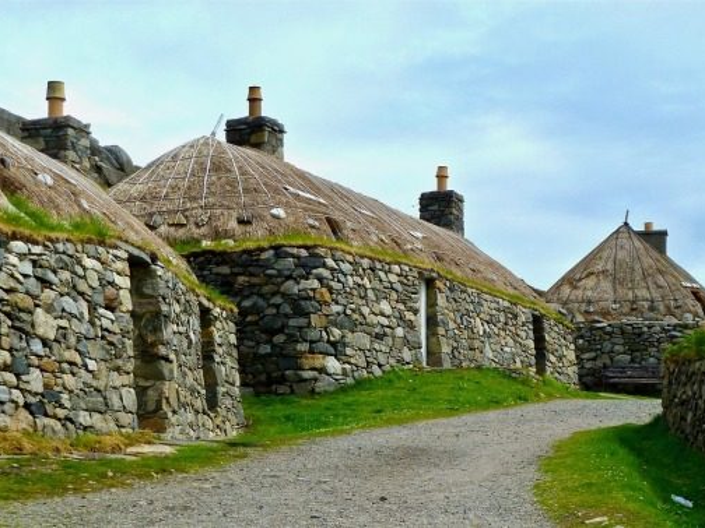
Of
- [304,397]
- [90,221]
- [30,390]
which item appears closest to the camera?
[30,390]

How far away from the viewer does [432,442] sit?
17564mm

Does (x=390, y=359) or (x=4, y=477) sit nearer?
(x=4, y=477)

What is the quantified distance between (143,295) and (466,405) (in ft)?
24.6

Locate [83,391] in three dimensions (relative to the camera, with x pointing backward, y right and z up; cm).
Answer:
(-1605, -327, -156)

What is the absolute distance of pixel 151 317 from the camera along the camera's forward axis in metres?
18.4

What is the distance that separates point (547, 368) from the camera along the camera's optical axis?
36112 millimetres

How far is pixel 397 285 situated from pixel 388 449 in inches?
446

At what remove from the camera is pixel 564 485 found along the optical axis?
13.2m

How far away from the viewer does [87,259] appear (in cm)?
1666

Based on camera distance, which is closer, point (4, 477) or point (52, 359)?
point (4, 477)

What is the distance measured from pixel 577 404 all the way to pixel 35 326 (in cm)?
1318

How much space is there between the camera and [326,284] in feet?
83.1

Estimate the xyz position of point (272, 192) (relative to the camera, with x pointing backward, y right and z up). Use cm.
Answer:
(-2734, -167, 150)

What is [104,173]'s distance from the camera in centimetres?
2932

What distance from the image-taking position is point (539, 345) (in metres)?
36.3

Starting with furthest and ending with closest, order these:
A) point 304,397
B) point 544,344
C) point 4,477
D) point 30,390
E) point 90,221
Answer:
point 544,344 > point 304,397 > point 90,221 > point 30,390 > point 4,477

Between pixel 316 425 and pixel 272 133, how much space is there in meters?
12.0

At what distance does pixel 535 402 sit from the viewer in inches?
1007

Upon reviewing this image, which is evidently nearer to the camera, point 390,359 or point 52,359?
point 52,359

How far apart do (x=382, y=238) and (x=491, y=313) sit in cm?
510

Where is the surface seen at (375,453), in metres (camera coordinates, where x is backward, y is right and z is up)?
(-16.17, 0.28, -2.33)

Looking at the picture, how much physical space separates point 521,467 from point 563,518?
3541 mm
